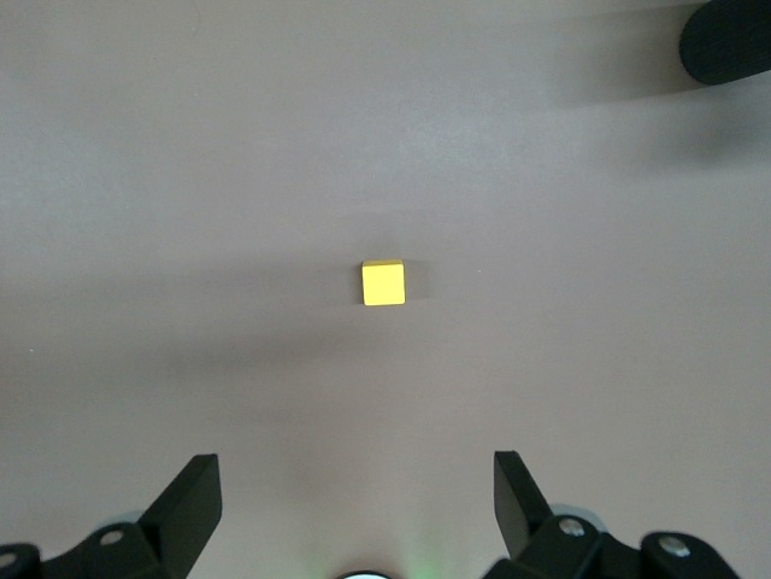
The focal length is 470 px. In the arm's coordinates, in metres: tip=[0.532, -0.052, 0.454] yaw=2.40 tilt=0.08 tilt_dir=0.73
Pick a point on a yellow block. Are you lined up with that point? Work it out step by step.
Yellow block: at (381, 276)
Where the gripper would land: (378, 276)
Gap right in the picture ~ 0.004 m
Gap up in the picture ~ 0.001 m
Picture right, in the arm's axes = (cos(yaw), sin(yaw)) = (cos(2.40), sin(2.40)) = (-0.737, 0.675)
Picture up, in the arm's axes = (-sin(yaw), cos(yaw)) = (-0.675, -0.737)
Move = gap right * picture right + gap up * picture up = 0.004 * (-0.737, 0.675) + 0.001 * (-0.675, -0.737) = (-0.004, 0.002) m
New position = tip + move = (0.532, -0.052) + (-0.004, 0.002) = (0.528, -0.050) m
Length of the move = sqrt((-0.004)**2 + 0.002**2) = 0.004 m
Lined up (within 0.02 m)? 0.004 < 0.02, so yes
